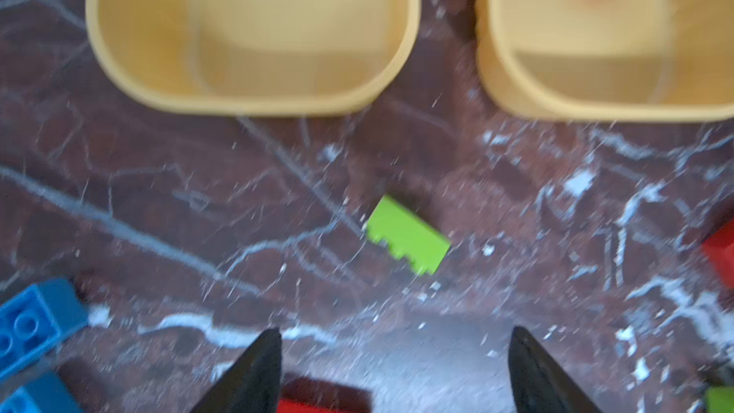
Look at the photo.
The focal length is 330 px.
Which way would a fan aimed from the green lego seen at (393,226) at the blue brick seen at (44,314) push the air, right or left as seen by the camera?
(A) right
(B) left
B

Is the x-value of the blue brick seen at (44,314) larger than that of the green lego seen at (393,226) in the image?
(A) yes
(B) no
B

In pixel coordinates where y counts downward from the top row, which of the green lego seen at (393,226) or the blue brick seen at (44,314) has the larger y value?
(A) the blue brick
(B) the green lego
A

